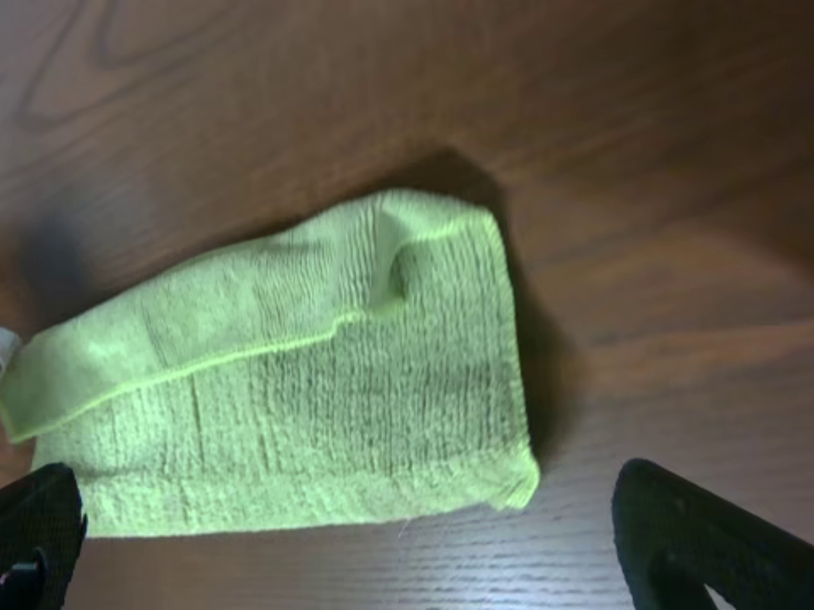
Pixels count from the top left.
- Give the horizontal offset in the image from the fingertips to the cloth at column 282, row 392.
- 2.2 cm to the left.
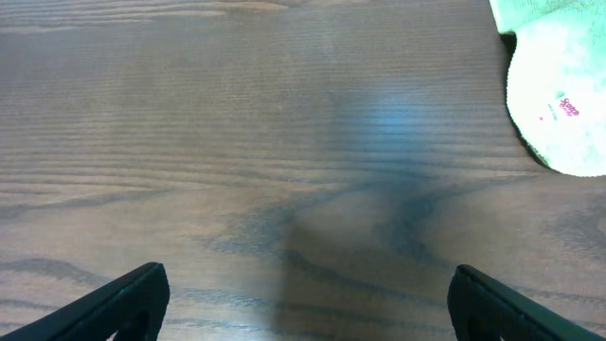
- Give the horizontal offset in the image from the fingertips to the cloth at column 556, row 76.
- 18.5 cm to the right.
